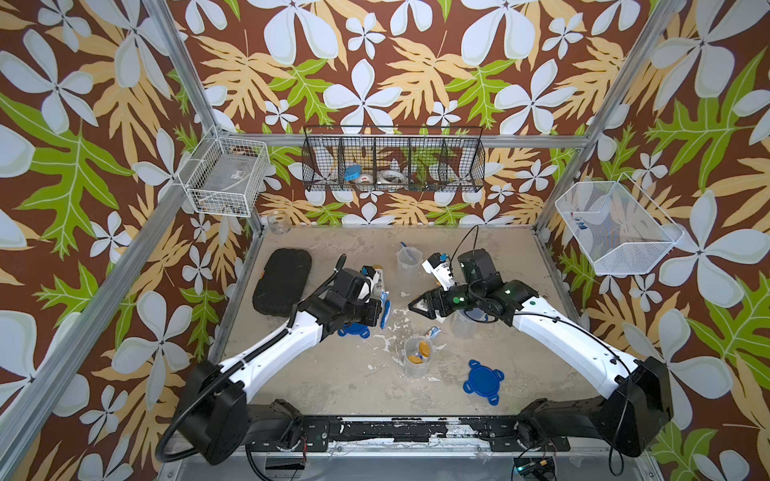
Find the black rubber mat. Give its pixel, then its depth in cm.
(280, 287), 96.4 cm
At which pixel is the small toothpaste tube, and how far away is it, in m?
(434, 331), 0.931 m
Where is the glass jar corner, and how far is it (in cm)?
(280, 221), 124.0 cm
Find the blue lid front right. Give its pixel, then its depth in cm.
(484, 381), 84.0 cm
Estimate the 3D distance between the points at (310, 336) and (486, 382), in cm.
55.8
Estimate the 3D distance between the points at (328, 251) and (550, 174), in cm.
88.1
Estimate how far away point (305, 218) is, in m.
1.245
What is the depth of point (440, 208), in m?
1.206
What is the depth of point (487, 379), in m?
0.847
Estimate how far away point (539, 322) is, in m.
0.514
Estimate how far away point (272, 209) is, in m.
1.202
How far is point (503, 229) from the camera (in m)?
1.246
